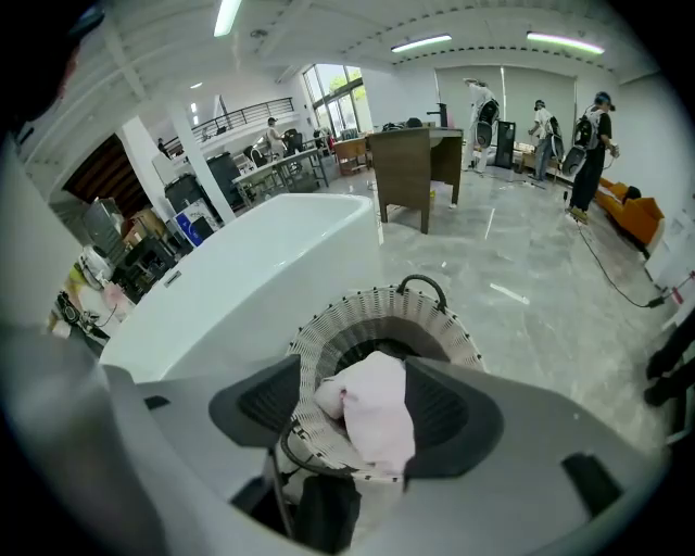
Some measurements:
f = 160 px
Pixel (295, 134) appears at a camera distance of 3.3 metres.
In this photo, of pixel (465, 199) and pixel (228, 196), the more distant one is pixel (228, 196).
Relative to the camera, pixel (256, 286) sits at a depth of 0.3 metres.
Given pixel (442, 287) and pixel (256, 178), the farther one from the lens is pixel (256, 178).
